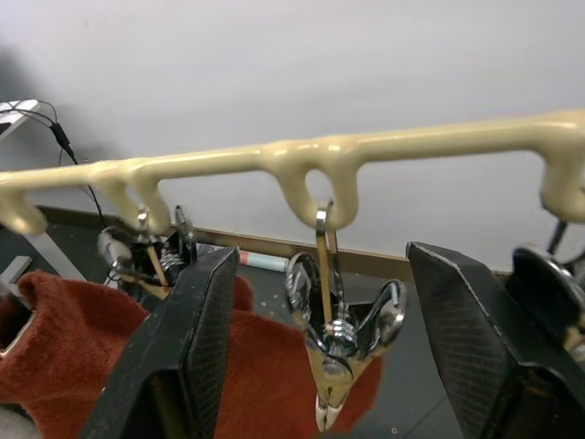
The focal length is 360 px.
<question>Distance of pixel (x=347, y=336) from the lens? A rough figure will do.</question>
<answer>5 in</answer>
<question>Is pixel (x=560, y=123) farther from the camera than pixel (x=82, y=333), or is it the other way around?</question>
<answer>Pixel (x=82, y=333)</answer>
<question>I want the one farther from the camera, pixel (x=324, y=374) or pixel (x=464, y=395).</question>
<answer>Pixel (x=324, y=374)</answer>
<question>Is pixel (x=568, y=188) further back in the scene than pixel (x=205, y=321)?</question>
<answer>Yes</answer>
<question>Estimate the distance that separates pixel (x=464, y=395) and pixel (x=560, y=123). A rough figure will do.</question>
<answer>3 in</answer>
